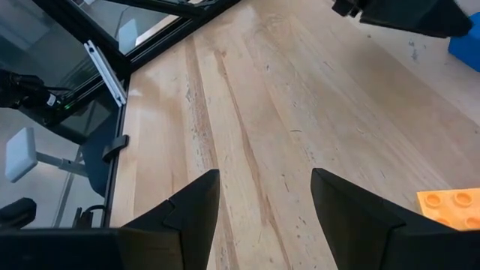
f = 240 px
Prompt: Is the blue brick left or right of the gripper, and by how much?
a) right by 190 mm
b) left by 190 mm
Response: a

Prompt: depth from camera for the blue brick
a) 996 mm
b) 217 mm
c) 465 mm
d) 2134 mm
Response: b

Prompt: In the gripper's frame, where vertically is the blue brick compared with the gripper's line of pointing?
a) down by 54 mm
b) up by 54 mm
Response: b

